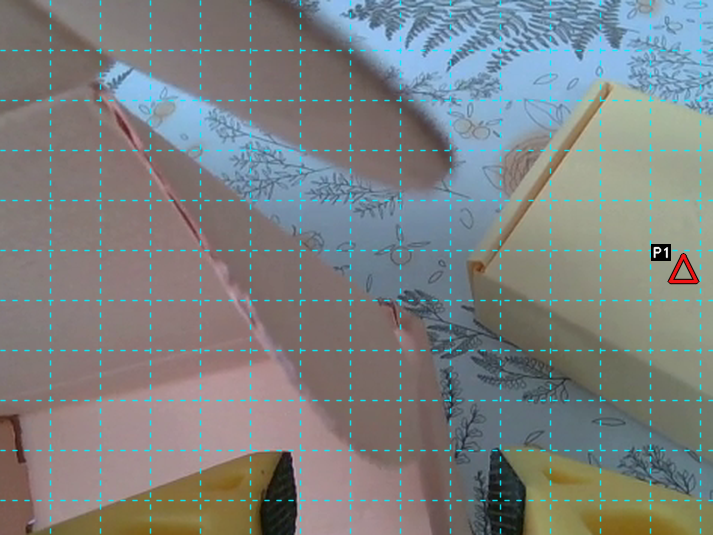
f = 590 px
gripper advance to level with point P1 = 10 cm
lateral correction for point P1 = Right
